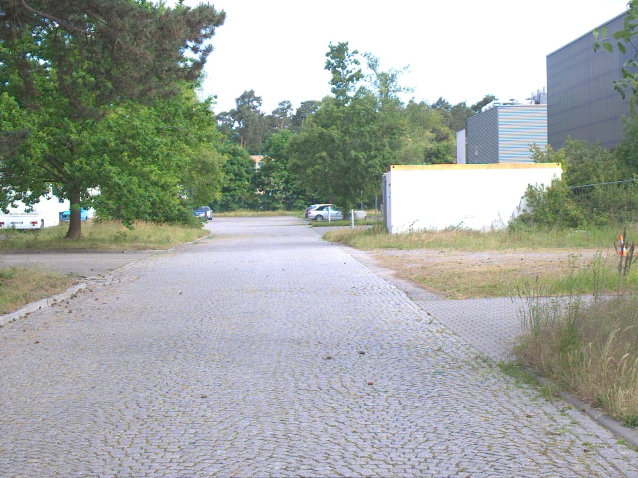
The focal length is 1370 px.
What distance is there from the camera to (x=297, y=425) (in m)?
9.72

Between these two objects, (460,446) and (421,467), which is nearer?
(421,467)

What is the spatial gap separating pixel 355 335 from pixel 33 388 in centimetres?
501

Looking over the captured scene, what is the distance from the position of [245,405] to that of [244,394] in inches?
28.9

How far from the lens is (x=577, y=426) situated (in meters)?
9.89

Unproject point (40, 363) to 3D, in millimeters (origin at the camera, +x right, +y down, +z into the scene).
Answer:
(-2825, 1261, 13851)

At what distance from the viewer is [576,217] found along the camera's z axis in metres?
47.7

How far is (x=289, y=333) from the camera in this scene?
642 inches

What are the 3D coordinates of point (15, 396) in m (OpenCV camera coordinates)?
(-2.56, 1.32, 11.53)

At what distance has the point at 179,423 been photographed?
382 inches

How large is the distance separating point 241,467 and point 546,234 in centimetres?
3821

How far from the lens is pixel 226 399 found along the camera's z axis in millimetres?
10883

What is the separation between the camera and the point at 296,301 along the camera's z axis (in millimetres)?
21637

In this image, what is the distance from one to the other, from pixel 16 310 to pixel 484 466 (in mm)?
12555

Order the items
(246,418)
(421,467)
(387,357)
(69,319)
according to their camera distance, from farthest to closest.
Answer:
(69,319) → (387,357) → (246,418) → (421,467)

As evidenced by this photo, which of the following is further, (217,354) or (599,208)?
(599,208)

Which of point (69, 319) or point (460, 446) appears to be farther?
point (69, 319)

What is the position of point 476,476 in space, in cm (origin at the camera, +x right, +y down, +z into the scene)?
(92, 138, 797)

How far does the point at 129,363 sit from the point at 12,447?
4579mm

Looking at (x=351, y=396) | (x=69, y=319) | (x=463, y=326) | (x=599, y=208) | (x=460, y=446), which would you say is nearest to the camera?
(x=460, y=446)

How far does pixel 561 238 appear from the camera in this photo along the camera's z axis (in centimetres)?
4344

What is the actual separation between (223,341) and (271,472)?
7.83 m

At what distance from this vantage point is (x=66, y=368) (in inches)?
525
